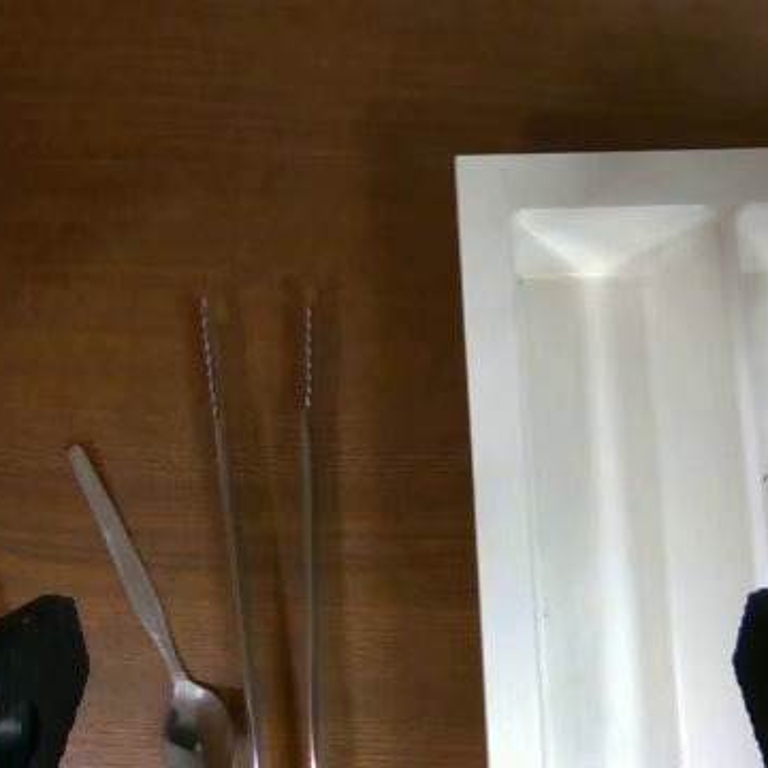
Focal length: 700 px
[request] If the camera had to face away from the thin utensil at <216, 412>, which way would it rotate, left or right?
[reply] right
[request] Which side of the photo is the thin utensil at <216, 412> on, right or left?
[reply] left
